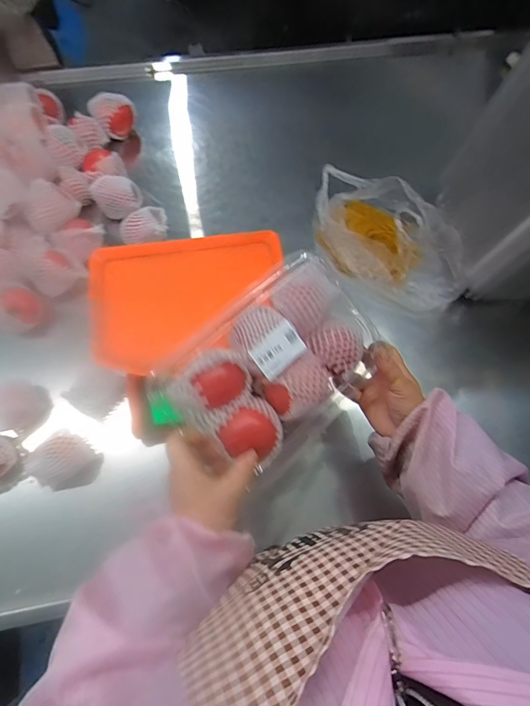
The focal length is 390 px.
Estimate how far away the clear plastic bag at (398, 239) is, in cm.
72.2
